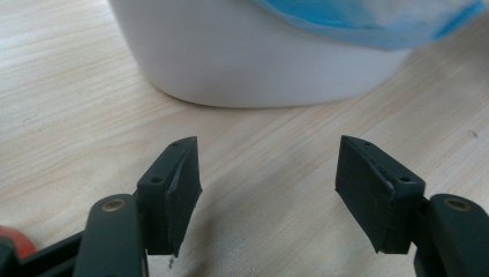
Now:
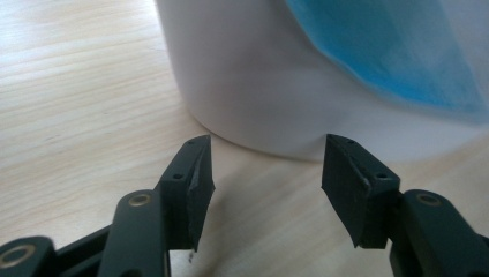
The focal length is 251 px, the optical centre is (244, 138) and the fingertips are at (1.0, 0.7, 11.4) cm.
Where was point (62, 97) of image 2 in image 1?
[35, 82]
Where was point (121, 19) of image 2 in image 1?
[83, 6]
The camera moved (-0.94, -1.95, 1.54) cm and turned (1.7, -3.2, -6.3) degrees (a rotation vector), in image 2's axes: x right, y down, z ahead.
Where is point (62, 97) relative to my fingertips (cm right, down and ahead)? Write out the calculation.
Same point in image 1: (35, 82)
Lens distortion: small
Corrected for the turn = (35, 82) rotated by (-1.7, 3.2, 6.3) degrees = (66, 71)
Disparity in y = 71 - 97 = -26 px
Pixels from centre = 71 - 138 = -67 px
Depth = (focal length * move down - pixels from centre * move ahead) / disparity = (251 * (-1.95) - (-67) * 1.54) / (-26) = (-489.45 - (-103.18)) / (-26) = -386.27 / (-26) = 14.9 cm
Right of the camera = (x - centre x) * depth / focal length = (62 - 244) * 14.9 / 251 = -10.8 cm
Down from the camera = (y - centre y) * depth / focal length = (97 - 138) * 14.9 / 251 = -2.4 cm
Offset = (right, down, depth) - fingertips = (-10.8, -2.4, 14.9) - (1.0, 0.7, 11.4) = (-11.8, -3.1, 3.5) cm
Would closing now pinch that exact spot? no
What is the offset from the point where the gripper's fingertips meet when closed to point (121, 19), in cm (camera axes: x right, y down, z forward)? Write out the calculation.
Same point in image 1: (83, 6)
Lens distortion: small
Corrected for the turn = (83, 6) rotated by (-1.7, 3.2, 6.3) degrees = (118, 4)
Disparity in y = 4 - 19 = -15 px
Pixels from centre = 4 - 138 = -134 px
Depth = (focal length * move down - pixels from centre * move ahead) / disparity = (251 * (-1.95) - (-134) * 1.54) / (-15) = (-489.45 - (-206.36)) / (-15) = -283.09 / (-15) = 18.9 cm
Right of the camera: about -9.4 cm
Down from the camera: about -9.1 cm
Offset = (right, down, depth) - fingertips = (-9.4, -9.1, 18.9) - (1.0, 0.7, 11.4) = (-10.4, -9.8, 7.5) cm
Would closing now pinch that exact spot? no
